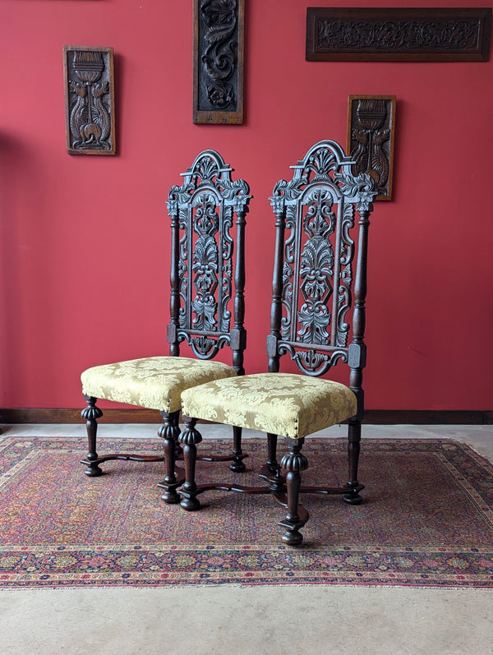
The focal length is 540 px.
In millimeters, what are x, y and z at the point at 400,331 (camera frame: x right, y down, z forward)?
(990, 26, 3445)

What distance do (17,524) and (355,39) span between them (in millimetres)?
3166

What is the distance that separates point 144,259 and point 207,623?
2.33m

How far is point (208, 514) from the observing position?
2234 millimetres

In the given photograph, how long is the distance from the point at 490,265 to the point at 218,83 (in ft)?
6.72

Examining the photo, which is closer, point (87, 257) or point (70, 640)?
point (70, 640)

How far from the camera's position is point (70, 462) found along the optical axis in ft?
9.14

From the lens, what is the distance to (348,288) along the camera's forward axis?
2.33m

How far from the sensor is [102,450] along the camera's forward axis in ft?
9.73

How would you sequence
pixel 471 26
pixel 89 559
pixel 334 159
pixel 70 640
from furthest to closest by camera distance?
pixel 471 26 > pixel 334 159 > pixel 89 559 > pixel 70 640

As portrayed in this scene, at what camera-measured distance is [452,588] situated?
1.73 meters

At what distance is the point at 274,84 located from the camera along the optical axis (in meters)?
3.29

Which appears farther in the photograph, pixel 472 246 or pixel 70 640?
pixel 472 246

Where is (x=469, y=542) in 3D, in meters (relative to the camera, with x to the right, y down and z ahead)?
(0.84, 0.81, 2.02)

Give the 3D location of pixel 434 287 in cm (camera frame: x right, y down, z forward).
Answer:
(120, -26, 342)

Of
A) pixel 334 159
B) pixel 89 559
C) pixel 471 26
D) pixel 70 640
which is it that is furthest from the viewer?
pixel 471 26

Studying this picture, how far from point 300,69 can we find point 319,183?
4.26 ft

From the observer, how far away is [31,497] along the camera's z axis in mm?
2361

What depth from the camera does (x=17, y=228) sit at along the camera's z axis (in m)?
3.39

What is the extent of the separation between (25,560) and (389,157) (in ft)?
9.39

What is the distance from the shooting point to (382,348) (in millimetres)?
3453

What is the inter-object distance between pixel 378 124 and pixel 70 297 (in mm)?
2202

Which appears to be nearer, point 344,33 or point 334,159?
point 334,159
